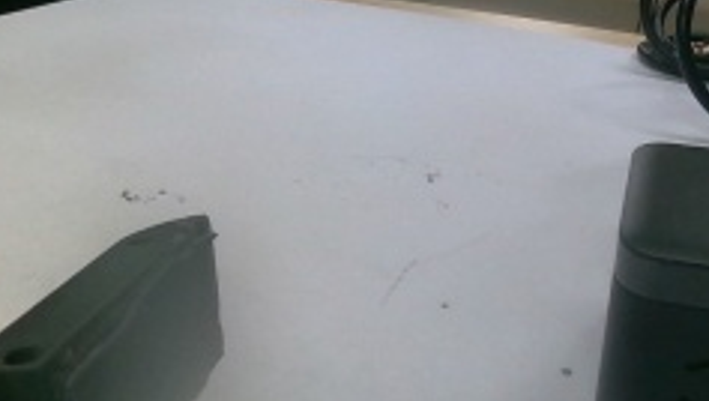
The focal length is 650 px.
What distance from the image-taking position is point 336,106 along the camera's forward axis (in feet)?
1.19

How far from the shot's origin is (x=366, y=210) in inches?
10.52

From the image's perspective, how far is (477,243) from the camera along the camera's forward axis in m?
0.24

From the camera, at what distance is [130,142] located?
1.127ft

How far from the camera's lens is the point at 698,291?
0.427 ft

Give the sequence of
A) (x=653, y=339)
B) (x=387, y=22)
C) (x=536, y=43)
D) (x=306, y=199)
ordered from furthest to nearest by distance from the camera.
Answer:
(x=387, y=22), (x=536, y=43), (x=306, y=199), (x=653, y=339)

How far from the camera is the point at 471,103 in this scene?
352 millimetres

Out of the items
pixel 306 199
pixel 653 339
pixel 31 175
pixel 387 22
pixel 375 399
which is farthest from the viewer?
pixel 387 22

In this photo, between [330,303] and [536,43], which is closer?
[330,303]

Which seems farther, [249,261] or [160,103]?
[160,103]

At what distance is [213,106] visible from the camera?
1.237ft

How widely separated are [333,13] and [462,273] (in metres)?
0.34

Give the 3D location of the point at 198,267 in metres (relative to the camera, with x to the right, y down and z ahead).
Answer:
(-0.020, 0.009, 0.090)

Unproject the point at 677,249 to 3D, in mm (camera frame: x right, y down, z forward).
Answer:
(69, 11, 131)

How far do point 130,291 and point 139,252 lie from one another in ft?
0.03

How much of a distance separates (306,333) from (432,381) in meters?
0.04

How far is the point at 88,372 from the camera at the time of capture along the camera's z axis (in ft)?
0.22

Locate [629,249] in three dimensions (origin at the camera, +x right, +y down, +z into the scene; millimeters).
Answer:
(61, 11, 136)

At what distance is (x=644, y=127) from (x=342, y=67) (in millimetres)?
192

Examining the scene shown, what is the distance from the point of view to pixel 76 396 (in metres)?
0.07

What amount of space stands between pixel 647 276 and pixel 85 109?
335 millimetres

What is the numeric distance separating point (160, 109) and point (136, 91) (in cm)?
3.7

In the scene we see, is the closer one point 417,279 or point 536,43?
point 417,279
